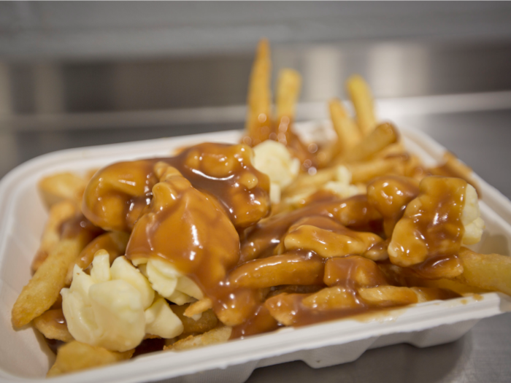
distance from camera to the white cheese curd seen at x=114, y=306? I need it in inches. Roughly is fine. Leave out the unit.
7

